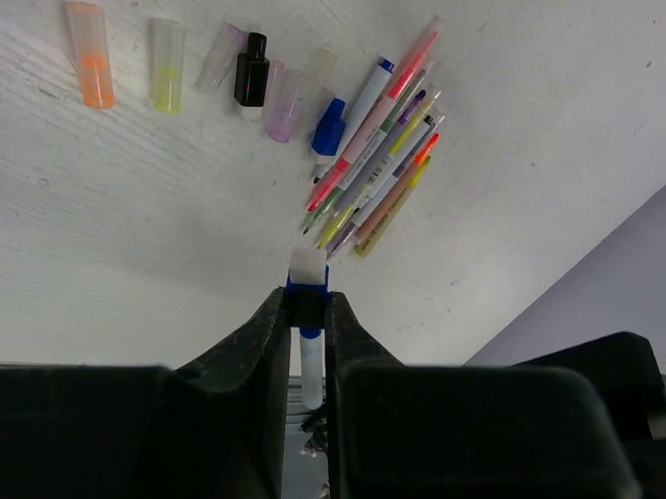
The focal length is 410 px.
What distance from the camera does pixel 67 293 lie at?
0.804 feet

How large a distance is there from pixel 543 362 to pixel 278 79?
185mm

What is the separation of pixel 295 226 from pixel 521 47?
0.686 feet

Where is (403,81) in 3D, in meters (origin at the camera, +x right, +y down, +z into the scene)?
(0.049, -0.107, 0.253)

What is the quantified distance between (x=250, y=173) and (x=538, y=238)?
456 mm

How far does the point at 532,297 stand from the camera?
736 mm

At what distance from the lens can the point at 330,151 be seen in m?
0.254

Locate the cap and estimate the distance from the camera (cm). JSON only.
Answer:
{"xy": [306, 264], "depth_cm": 12.7}

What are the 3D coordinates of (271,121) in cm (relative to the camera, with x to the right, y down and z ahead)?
(-3.1, -7.5, 23.0)

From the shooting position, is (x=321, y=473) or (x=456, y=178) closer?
(x=456, y=178)

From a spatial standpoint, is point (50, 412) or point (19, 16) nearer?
point (50, 412)

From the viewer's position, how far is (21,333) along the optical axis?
0.815 ft

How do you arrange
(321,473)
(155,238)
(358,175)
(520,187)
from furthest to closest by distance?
(321,473)
(520,187)
(358,175)
(155,238)

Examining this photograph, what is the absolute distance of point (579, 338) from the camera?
0.732 meters

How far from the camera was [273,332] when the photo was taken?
0.102 meters

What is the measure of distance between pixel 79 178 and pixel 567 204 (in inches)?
21.47

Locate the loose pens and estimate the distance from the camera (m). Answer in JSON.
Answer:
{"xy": [381, 147], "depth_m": 0.279}

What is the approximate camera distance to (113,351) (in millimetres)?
299

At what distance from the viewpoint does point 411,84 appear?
0.859 ft
